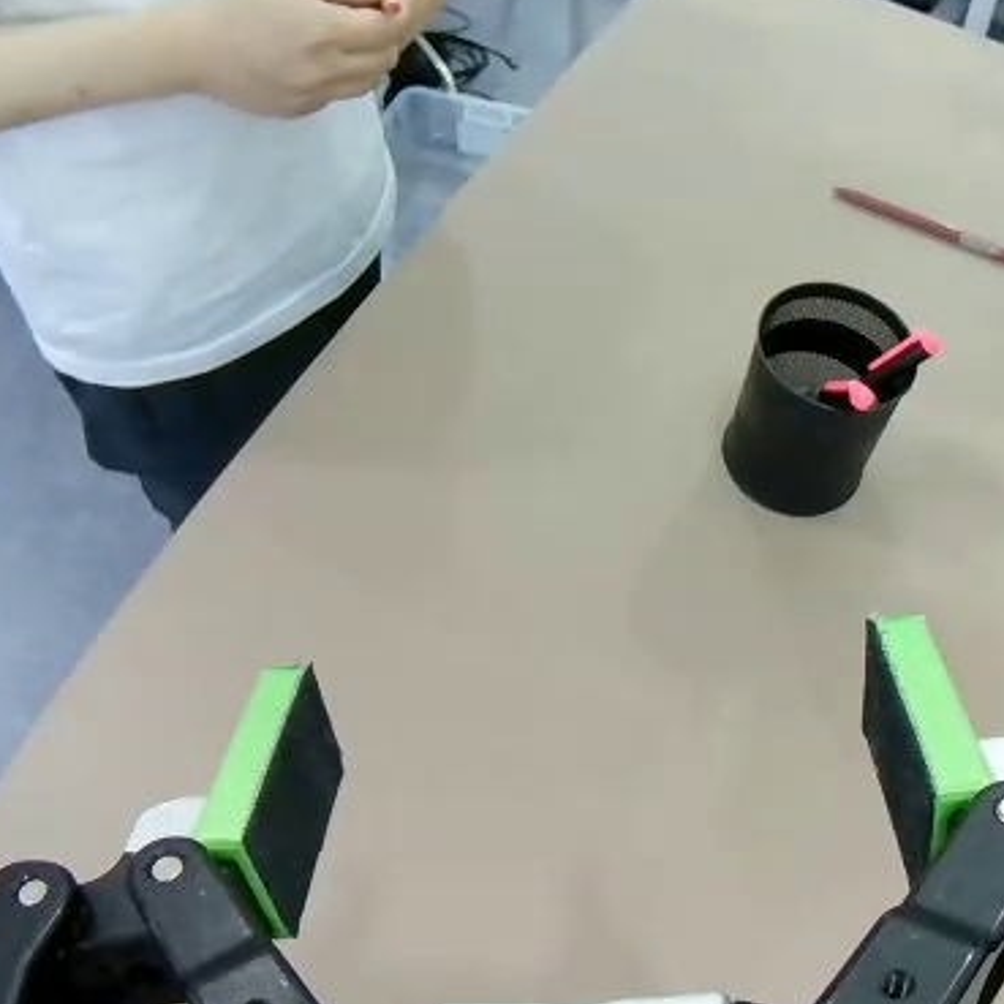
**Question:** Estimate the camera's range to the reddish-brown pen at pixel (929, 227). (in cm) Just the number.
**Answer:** 67.5

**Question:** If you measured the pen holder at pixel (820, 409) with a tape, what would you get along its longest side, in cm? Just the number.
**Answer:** 12.6

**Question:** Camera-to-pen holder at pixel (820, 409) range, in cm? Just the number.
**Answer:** 46.1

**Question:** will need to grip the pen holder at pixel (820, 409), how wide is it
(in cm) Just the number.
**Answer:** 7.3

